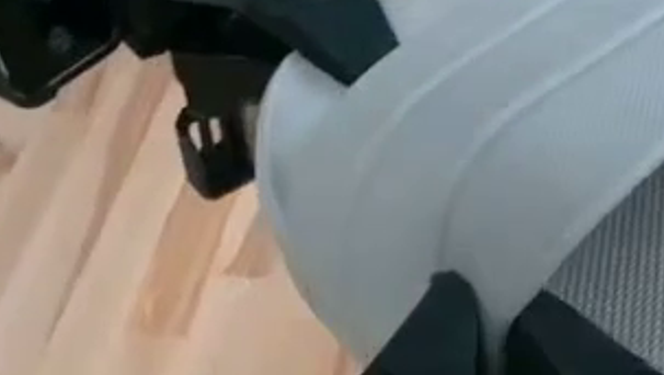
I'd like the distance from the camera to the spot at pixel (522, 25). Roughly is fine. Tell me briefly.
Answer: Around 141 millimetres.
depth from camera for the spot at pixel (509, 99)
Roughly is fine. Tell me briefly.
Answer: Maybe 120 millimetres.
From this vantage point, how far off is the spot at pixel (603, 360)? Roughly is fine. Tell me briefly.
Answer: The spot at pixel (603, 360) sits about 73 millimetres away.
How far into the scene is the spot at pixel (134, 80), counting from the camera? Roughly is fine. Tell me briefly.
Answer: It's roughly 628 millimetres from the lens.
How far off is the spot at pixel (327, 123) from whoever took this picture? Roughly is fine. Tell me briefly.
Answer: 156 millimetres from the camera.
